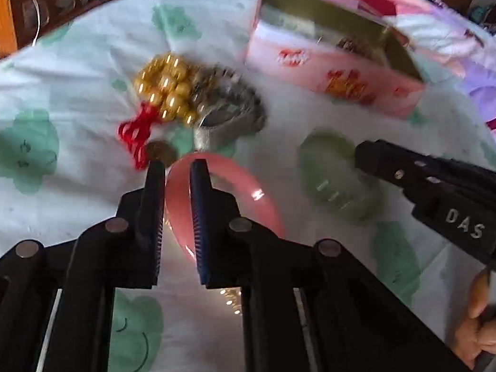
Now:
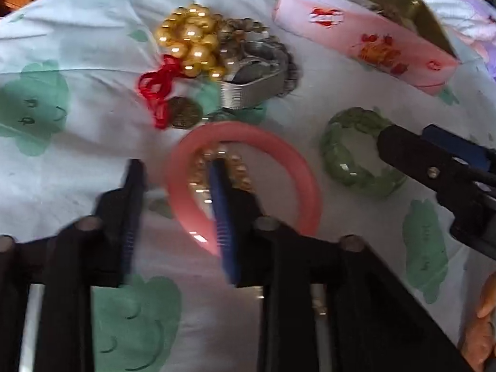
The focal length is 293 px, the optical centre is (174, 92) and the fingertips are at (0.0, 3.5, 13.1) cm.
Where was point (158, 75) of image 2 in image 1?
[137, 122]
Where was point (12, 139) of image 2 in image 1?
[9, 180]
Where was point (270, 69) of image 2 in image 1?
[238, 112]
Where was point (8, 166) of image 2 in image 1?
[7, 203]
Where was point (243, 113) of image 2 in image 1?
[214, 153]
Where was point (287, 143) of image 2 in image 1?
[257, 177]
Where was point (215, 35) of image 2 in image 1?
[188, 83]
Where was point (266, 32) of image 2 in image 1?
[235, 76]
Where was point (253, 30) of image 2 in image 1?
[223, 76]
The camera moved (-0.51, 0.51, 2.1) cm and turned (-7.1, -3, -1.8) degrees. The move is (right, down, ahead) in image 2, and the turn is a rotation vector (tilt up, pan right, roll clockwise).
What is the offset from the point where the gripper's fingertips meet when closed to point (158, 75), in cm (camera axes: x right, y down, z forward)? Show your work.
In image 1: (137, 122)
Lens distortion: small
Corrected for the turn = (137, 122) rotated by (7.1, 3, 1.8) degrees = (152, 85)
Shift in y = 85 - 75 = 10 px
Pixels from centre = 85 - 92 = -7 px
Depth = (focal length · move down - pixels from centre · move ahead) / shift = (293 · 0.51 - (-7) · 2.1) / 10 = (149.43 - (-14.7)) / 10 = 164.13 / 10 = 16.4 cm
Right of the camera = (x - centre x) · depth / focal length = (158 - 174) · 16.4 / 293 = -0.9 cm
Down from the camera = (y - centre y) · depth / focal length = (75 - 92) · 16.4 / 293 = -1.0 cm
Offset = (right, down, depth) - fingertips = (-0.9, -1.0, 16.4) - (0.0, 3.5, 13.1) = (-0.9, -4.5, 3.3) cm
Between the fingers? no
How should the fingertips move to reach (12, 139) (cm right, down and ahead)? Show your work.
In image 1: (9, 180)
Lens distortion: too large to triangulate
Depth by eye ≈ 11.9 cm
Right of the camera ≈ -7.5 cm
Down from the camera ≈ 2.2 cm
Offset = (right, down, depth) - fingertips = (-7.5, 2.2, 11.9) - (0.0, 3.5, 13.1) = (-7.5, -1.3, -1.2) cm
Between the fingers? no
